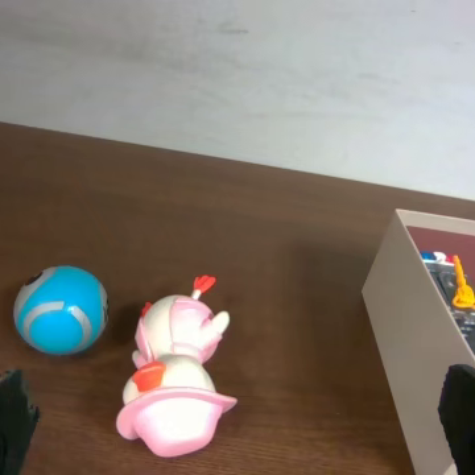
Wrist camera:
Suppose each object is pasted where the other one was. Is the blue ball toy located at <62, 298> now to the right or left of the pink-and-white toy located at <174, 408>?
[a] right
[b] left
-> a
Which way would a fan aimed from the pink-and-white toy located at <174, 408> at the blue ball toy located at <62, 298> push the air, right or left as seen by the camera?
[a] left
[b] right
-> a
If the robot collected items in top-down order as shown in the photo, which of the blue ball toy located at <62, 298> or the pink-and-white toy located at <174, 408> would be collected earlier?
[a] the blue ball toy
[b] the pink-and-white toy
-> a
